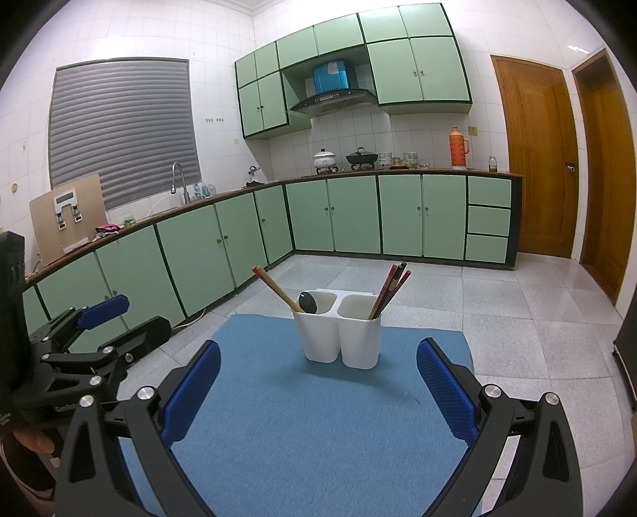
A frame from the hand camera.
Prompt: Looking at this photo, what's the depth of pixel (300, 76) in metres? Reply in plain English.
Response: Around 2.08m.

Prompt: What's the depth to pixel (256, 139) in metres? Reply in plain English.
Response: About 2.60m.

Prompt: Figure out the depth difference between pixel (231, 298) and the closer pixel (415, 379)
In metres, please. Reply in plain English.
Response: Around 1.47m, I think.

Prompt: How far off is pixel (127, 199) from pixel (510, 337) in metres? Reply in plain English.
Response: Close to 2.73m.

Prompt: Tell me how far it is between pixel (256, 139) and pixel (415, 379). In metres, please. Reply in plain English.
Response: The distance is about 3.00m.

Prompt: Estimate, in the real 3D scene, the distance from pixel (403, 108) to pixel (300, 76). In metres, please. Reply in plain English.
Response: About 1.25m apart.

